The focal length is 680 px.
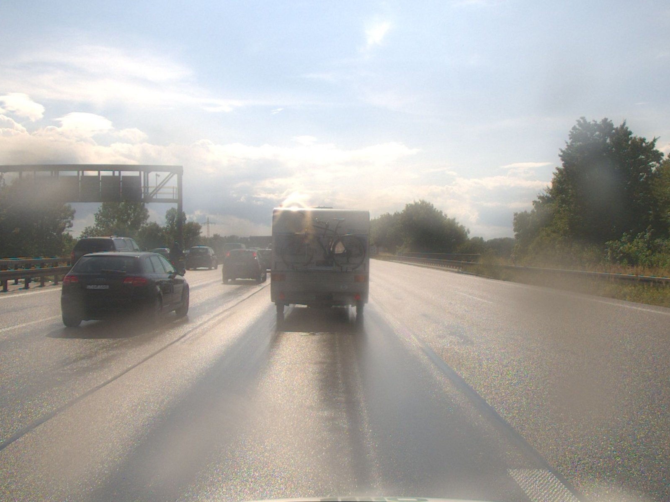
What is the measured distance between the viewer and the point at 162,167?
184ft

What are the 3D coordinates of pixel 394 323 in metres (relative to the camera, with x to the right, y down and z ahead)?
(1.22, 1.44, 13.99)

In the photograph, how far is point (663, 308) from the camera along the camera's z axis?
61.6 ft

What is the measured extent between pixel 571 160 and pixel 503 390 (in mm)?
33344

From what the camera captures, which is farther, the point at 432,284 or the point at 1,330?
the point at 432,284

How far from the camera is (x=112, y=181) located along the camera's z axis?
56740 mm

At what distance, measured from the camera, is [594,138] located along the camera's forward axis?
3834 cm

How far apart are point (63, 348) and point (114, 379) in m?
2.83

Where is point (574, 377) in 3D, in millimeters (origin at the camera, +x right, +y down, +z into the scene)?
(2877, 1454, 8125)

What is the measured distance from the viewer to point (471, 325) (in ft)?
46.4

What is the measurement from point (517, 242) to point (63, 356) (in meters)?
56.6

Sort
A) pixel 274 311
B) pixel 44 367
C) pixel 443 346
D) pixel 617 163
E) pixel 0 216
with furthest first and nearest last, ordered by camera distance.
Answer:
pixel 0 216 → pixel 617 163 → pixel 274 311 → pixel 443 346 → pixel 44 367

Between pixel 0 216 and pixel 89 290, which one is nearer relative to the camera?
pixel 89 290

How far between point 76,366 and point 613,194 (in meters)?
32.9

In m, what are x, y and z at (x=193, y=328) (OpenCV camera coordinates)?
(-2.68, 1.40, 12.82)

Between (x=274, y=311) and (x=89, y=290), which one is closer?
(x=89, y=290)

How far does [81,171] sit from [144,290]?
48242 mm

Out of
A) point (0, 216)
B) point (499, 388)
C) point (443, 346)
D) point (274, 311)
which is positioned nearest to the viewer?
point (499, 388)

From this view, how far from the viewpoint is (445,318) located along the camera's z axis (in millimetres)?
15321

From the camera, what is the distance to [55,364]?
28.6ft

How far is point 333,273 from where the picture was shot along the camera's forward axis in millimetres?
14395

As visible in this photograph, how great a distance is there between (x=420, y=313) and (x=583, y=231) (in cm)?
2416

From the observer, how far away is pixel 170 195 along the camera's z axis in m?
56.7
